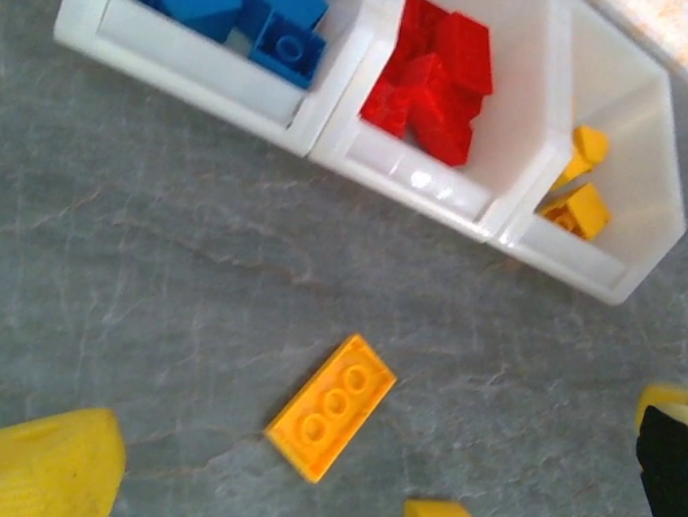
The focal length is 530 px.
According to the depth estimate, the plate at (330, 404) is 9.8 inches from the camera.
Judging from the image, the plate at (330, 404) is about 2.6 inches long.
